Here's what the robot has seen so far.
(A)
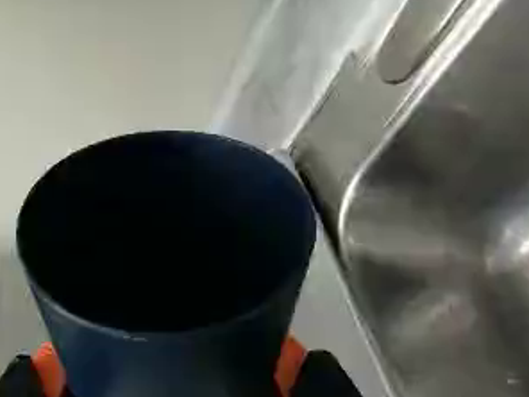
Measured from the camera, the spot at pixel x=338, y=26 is 0.47m away.
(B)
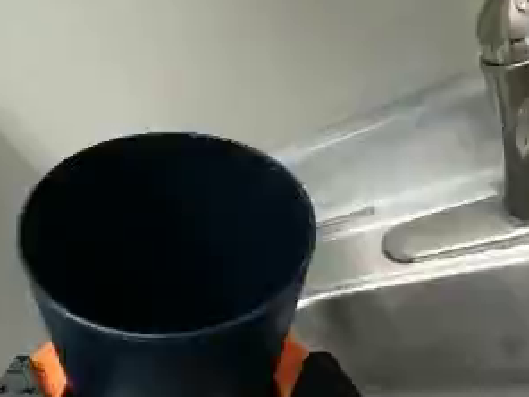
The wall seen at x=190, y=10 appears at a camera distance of 0.45m.
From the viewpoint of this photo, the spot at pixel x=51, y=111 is 0.52m away.
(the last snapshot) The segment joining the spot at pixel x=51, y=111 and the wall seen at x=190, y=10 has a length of 0.22m.
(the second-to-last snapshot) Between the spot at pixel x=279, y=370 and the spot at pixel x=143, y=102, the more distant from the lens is the spot at pixel x=143, y=102.
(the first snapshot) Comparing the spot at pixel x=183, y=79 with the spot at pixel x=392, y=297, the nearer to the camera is the spot at pixel x=392, y=297.
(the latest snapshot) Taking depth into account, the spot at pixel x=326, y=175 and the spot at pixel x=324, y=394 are 0.40m apart.
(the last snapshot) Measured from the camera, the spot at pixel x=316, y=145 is 0.51m away.
